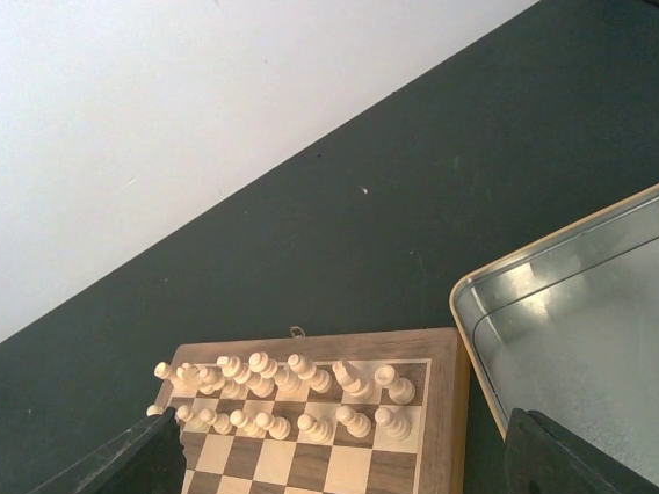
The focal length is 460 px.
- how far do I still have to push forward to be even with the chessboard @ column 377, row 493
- 4.7 in
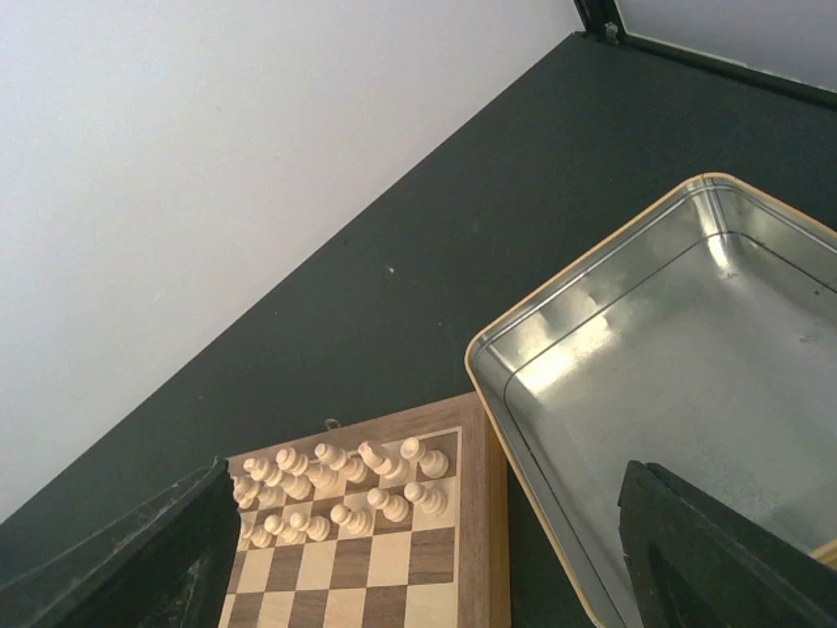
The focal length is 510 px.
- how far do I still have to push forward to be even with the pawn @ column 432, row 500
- 6.0 in
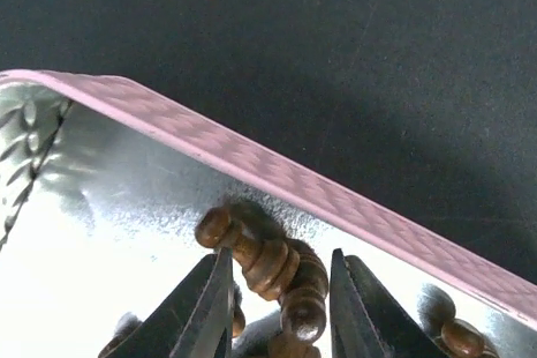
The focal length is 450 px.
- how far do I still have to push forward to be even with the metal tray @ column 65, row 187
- 1.5 in
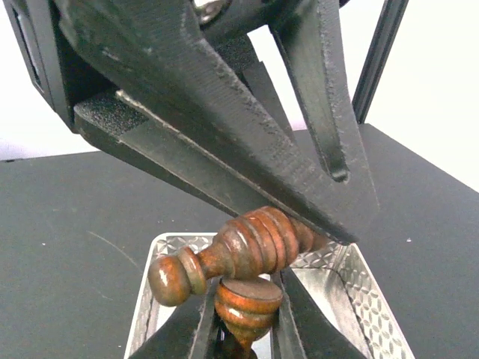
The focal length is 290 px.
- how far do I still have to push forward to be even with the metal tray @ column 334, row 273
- 5.5 in
